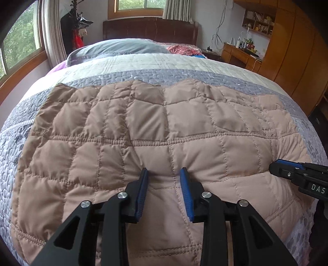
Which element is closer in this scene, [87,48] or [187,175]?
[187,175]

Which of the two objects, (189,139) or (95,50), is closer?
(189,139)

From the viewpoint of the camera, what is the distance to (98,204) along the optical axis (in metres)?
0.070

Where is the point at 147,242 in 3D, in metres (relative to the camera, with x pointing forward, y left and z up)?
(0.075, 0.013, -0.082)

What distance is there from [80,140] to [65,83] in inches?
11.83

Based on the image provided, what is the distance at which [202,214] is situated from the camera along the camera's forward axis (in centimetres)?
6.4

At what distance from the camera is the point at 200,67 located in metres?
0.360

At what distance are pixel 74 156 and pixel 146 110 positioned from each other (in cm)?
9.8

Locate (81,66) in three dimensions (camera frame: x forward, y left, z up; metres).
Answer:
(0.352, 0.321, 0.283)

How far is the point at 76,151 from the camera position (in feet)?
0.354

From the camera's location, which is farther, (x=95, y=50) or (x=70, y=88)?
(x=95, y=50)

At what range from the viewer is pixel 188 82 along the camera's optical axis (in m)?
0.190

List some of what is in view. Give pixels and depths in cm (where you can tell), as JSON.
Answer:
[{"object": "wardrobe", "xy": [297, 51]}, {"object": "grey-and-cream quilted bedspread", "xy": [143, 75], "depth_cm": 27.6}, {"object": "tan quilted garment", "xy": [156, 131], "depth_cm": 13.4}, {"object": "grey pillow", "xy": [123, 48], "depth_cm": 58.2}, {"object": "bed", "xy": [184, 61], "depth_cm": 38.4}]

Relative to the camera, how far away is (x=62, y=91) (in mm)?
146

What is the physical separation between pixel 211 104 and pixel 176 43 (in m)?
2.401

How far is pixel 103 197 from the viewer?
92 millimetres

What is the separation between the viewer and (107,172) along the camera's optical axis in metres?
0.103

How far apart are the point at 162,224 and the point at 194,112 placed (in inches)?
4.93
